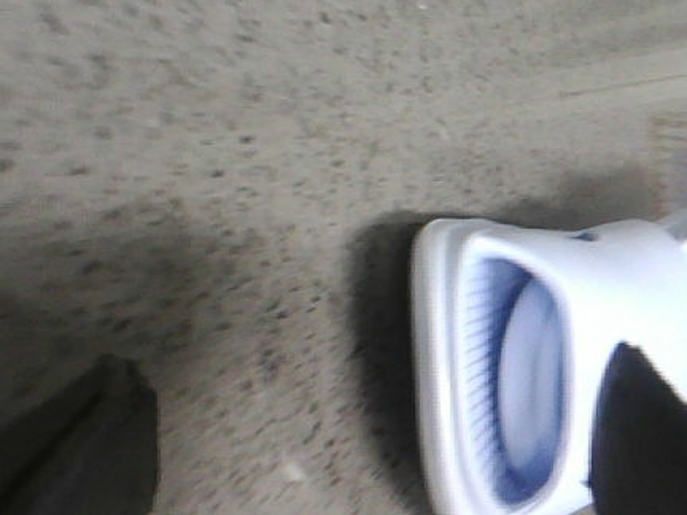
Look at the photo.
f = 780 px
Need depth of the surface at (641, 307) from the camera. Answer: ~234 mm.
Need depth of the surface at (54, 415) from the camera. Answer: ~89 mm.
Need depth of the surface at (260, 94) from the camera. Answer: ~184 mm.
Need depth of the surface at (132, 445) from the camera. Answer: ~100 mm.
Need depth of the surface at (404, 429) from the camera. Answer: ~224 mm.
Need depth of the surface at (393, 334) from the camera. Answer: ~222 mm.
